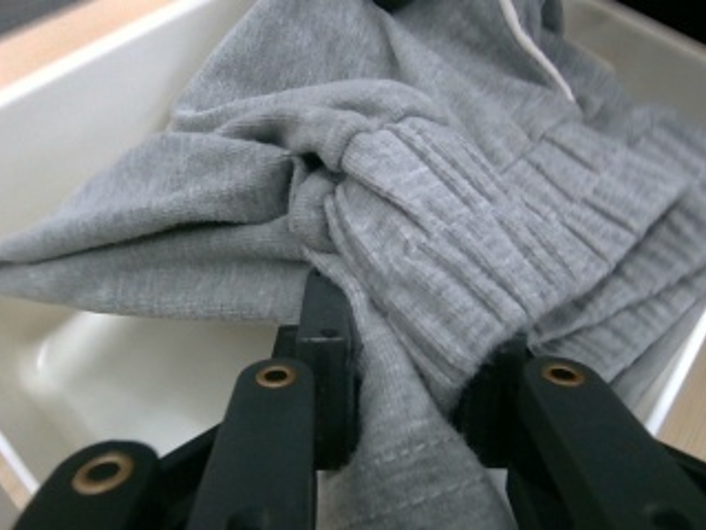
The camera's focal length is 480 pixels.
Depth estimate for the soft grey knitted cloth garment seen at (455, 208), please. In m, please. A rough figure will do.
0.09m, roughly.

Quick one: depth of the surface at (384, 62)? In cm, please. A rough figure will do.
I'd estimate 18cm.

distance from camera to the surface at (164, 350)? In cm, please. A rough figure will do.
Its depth is about 21cm.

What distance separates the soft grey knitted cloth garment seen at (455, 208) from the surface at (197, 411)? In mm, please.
Around 154mm.

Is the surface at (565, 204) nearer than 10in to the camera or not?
Yep

